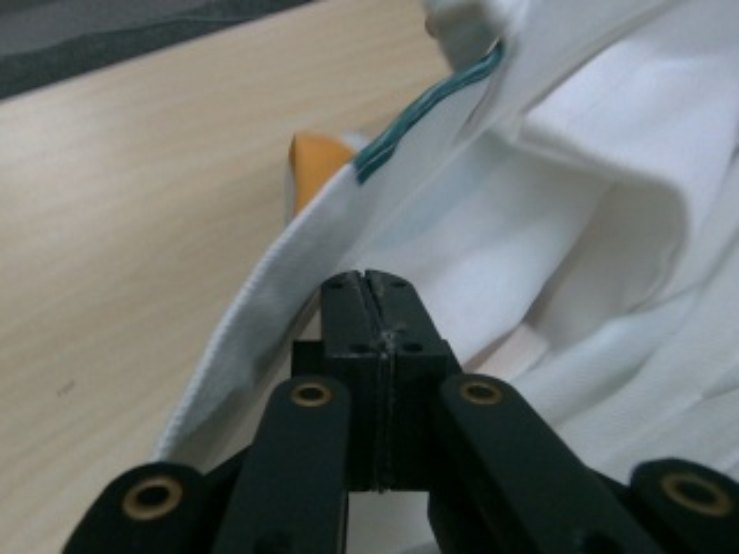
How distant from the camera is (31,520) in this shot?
0.188 m

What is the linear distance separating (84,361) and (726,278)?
0.267 m

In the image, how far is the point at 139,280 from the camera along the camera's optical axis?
24.9cm

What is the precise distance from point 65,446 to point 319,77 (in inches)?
10.93

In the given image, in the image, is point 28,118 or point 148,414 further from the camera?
point 28,118

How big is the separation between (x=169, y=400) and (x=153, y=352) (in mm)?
26

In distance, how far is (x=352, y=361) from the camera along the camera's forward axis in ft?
0.268

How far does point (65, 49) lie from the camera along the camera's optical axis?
1284mm

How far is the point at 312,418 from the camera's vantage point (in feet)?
0.220

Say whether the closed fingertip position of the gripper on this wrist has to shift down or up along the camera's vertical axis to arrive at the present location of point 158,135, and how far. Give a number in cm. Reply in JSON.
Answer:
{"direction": "up", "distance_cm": 9.6}

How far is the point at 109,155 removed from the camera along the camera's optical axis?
0.945 ft

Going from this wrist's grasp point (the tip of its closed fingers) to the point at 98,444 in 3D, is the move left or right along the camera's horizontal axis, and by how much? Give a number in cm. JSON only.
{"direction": "left", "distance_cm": 11.7}

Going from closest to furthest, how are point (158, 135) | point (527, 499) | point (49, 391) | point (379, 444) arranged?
point (527, 499), point (379, 444), point (49, 391), point (158, 135)

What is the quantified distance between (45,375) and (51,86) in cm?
20.3

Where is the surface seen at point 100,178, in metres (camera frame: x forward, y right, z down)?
(0.278, -0.157, -0.057)

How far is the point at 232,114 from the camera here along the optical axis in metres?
0.321

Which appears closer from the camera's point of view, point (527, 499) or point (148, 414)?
point (527, 499)

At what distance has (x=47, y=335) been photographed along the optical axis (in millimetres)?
227

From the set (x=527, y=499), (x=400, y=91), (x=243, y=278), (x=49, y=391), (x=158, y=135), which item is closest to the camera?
(x=527, y=499)

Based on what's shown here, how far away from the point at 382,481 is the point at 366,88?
316 mm

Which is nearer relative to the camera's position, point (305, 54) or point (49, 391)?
point (49, 391)

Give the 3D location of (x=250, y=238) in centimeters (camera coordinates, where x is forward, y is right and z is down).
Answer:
(27.3, -6.6, -2.1)

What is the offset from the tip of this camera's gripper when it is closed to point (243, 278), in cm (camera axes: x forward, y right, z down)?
(14.6, -6.6, -0.7)

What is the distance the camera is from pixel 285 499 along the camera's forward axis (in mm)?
53

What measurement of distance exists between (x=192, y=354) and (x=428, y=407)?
18.0 centimetres

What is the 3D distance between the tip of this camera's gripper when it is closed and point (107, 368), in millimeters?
168

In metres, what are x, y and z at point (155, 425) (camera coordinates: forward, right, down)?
(0.214, -0.095, 0.066)
